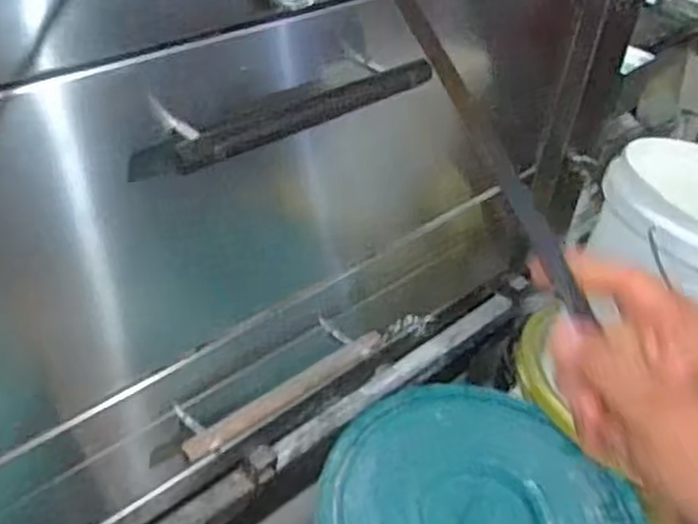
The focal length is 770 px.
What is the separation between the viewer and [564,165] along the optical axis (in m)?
1.40

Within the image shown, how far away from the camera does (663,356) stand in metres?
0.33

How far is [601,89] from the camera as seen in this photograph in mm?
1348

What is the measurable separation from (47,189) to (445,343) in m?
0.90

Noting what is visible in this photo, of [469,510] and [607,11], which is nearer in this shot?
[469,510]

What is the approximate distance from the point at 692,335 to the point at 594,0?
3.349ft

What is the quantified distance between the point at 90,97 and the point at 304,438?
0.91 m

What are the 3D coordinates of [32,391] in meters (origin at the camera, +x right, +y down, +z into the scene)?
(-0.623, 0.253, 1.508)

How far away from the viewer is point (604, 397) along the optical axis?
0.32 m

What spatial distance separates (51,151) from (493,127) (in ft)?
3.07

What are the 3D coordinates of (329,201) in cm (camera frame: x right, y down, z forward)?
(-4.5, -13.5, 171.6)

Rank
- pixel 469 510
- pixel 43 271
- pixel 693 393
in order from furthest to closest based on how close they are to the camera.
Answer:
pixel 43 271 > pixel 469 510 > pixel 693 393

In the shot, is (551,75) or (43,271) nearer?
(551,75)

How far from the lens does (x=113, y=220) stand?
5.728 feet

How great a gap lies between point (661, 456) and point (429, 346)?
3.663 feet

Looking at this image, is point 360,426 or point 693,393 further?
point 360,426

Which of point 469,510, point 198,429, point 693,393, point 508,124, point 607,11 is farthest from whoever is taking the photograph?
point 508,124

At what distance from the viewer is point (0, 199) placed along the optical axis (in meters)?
1.52

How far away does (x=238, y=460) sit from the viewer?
1123mm

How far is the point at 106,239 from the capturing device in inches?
68.99

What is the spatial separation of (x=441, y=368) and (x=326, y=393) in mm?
257

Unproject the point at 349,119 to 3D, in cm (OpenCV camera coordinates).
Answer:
(0.1, -30.6, 164.4)

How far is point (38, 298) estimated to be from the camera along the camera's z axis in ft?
5.14
